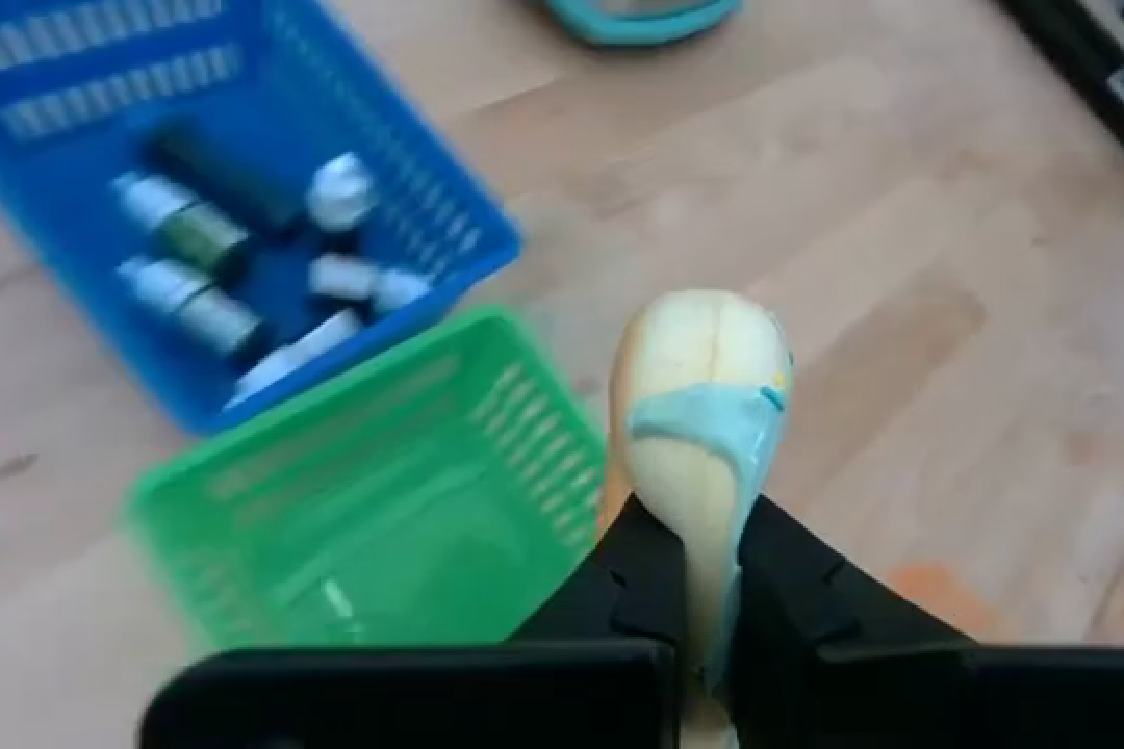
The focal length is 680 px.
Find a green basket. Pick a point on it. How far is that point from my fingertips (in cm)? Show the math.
Where the fingertips would meet: at (688, 499), depth ~ 11.0 cm
Green basket: at (377, 521), depth ~ 22.8 cm
Ahead = object depth - fingertip depth = 22.8 - 11.0 = 11.8 cm
Right of the fingertips ~ -9.4 cm
Down from the fingertips ~ 2.8 cm
Total distance = sqrt(ahead**2 + right**2 + down**2) = sqrt(11.8**2 + (-9.4)**2 + 2.8**2) = 15.3 cm
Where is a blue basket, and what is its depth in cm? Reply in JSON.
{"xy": [71, 69], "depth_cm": 22.2}
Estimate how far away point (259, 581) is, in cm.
20.7
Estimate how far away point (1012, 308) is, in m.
0.404
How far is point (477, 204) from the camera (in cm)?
22.4
